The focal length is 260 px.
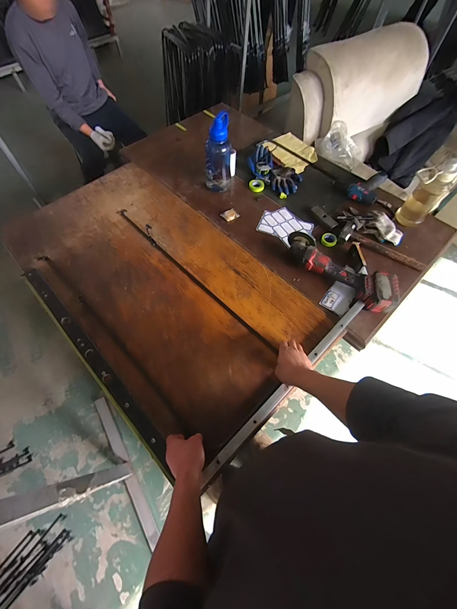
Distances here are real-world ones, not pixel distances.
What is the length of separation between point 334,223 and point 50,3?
1933 mm

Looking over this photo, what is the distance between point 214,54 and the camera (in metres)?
1.722

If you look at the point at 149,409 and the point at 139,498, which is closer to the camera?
the point at 149,409

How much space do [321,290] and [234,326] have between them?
328 millimetres

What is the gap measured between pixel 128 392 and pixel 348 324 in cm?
68.3

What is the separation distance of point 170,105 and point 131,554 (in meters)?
2.841

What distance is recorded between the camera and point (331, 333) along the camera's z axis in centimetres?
79.7

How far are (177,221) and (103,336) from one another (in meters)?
0.533

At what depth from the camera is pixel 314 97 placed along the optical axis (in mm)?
1536

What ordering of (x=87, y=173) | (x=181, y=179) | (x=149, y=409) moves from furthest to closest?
(x=87, y=173), (x=181, y=179), (x=149, y=409)

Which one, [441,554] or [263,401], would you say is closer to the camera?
[441,554]

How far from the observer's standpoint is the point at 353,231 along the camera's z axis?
0.981 m

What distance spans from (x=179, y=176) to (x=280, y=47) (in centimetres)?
180.6

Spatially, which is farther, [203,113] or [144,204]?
[203,113]

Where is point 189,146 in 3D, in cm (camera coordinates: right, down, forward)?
(-19.5, -79.2, 128.3)

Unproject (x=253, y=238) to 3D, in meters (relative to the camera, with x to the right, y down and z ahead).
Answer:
(0.099, -0.260, 1.011)

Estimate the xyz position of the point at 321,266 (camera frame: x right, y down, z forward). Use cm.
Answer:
(30.8, -12.6, 84.9)

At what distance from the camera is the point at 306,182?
1130mm

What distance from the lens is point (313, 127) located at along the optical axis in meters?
1.584

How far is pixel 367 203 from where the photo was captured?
106.5 cm

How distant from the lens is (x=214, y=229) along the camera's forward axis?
3.335ft

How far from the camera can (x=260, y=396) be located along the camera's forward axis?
70.4 cm

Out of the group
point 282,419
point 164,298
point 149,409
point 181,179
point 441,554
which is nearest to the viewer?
point 441,554
